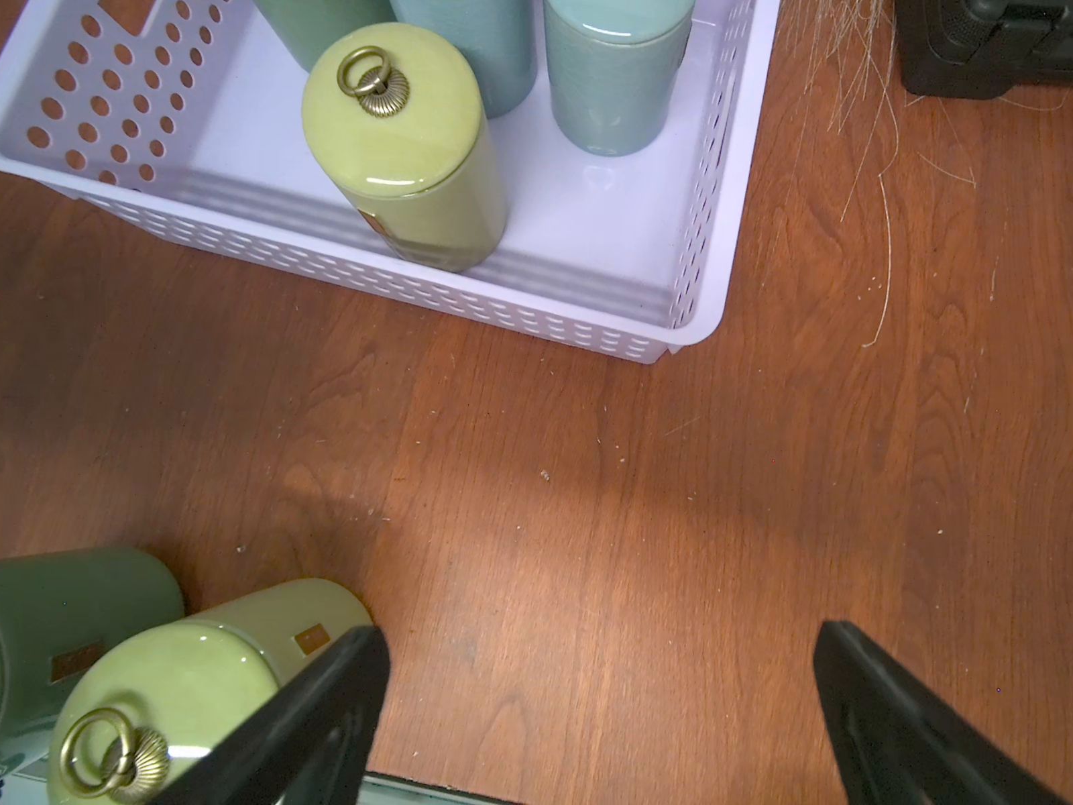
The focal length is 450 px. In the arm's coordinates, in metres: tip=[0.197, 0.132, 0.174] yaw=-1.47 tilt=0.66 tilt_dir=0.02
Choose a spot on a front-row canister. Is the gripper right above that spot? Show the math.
Front-row canister: at (398, 140)
Spot straight below the gripper: (588, 553)
Error right in the image ≈ -0.085 m
Error up in the image ≈ 0.167 m
Image right, in the arm's axes = (cos(yaw), sin(yaw)) = (cos(-1.47), sin(-1.47)) = (0.101, -0.995)
Image up, in the arm's axes = (-sin(yaw), cos(yaw)) = (0.995, 0.101)
Move = error right · image right + error up · image up = -0.085 · (0.101, -0.995) + 0.167 · (0.995, 0.101) = (0.158, 0.101) m
Target = tip + move = (0.197, 0.132) + (0.158, 0.101) = (0.355, 0.233) m
Distance to move = √(0.158² + 0.101²) = 0.188 m
Lined up (within 0.02 m)? 0.188 ≥ 0.02, so no
